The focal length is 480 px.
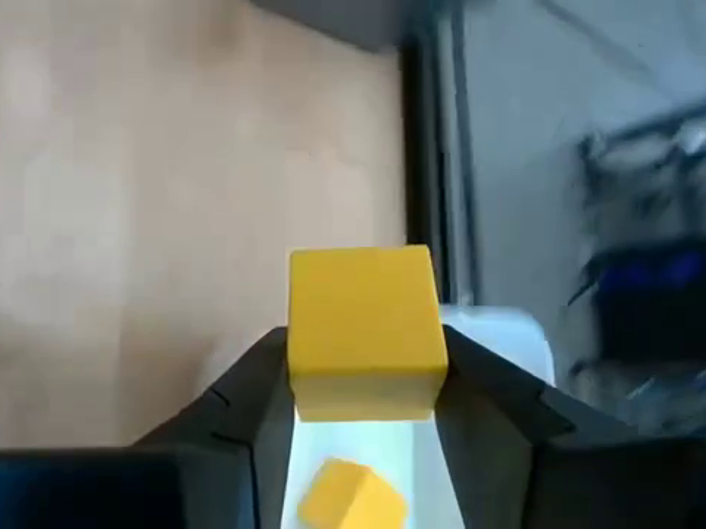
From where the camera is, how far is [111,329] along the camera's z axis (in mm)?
179

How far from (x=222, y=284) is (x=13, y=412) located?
0.302ft

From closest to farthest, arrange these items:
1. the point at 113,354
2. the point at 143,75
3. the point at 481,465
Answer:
1. the point at 481,465
2. the point at 113,354
3. the point at 143,75

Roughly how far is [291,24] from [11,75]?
5.66 inches

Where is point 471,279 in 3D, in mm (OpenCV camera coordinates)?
(75, 10, 313)

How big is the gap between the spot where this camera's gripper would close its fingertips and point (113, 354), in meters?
0.119

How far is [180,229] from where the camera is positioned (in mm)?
203

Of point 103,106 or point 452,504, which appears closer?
point 103,106

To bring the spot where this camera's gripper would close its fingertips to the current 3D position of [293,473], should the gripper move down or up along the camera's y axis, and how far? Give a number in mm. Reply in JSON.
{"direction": "down", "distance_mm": 77}

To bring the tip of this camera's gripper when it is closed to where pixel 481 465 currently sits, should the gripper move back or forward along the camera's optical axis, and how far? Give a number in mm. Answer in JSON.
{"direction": "back", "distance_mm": 33}

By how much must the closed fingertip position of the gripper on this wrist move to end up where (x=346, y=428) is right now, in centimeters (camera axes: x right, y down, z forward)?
(-0.5, 6.3, 12.9)

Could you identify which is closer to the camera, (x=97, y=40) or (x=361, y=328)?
(x=361, y=328)

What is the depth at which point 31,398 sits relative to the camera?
6.28 inches

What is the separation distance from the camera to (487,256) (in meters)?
0.375

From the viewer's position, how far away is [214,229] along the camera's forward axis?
21.3cm

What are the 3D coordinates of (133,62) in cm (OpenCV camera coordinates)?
(-9.7, -8.9, 20.2)

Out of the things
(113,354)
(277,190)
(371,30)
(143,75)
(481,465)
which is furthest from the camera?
(371,30)

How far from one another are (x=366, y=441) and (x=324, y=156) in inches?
5.98

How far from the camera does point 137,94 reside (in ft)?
0.658

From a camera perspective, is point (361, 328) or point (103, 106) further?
point (103, 106)

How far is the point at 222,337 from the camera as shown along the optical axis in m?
0.208

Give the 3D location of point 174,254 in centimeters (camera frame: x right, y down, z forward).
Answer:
(-7.8, -0.4, 20.0)

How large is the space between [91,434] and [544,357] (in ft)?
0.605

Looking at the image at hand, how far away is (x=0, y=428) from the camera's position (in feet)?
0.501

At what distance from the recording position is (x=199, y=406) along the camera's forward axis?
6.8 centimetres

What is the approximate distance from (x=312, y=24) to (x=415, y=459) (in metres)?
0.241

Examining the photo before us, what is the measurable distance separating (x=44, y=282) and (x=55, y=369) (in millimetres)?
32
